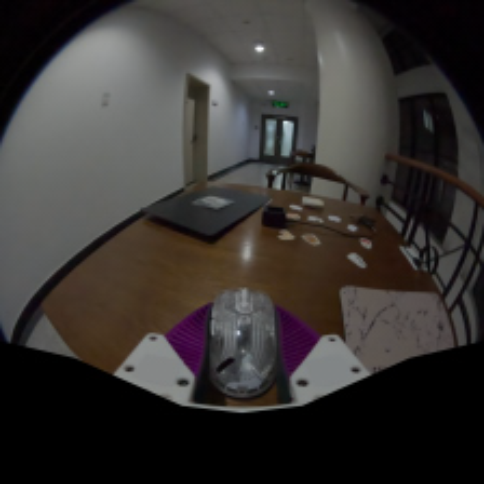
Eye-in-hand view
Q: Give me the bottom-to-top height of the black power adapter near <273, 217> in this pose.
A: 1.2 in
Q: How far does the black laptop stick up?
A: 0.6 in
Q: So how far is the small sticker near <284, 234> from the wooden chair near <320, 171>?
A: 42.5 in
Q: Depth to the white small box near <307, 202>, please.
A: 21.2 in
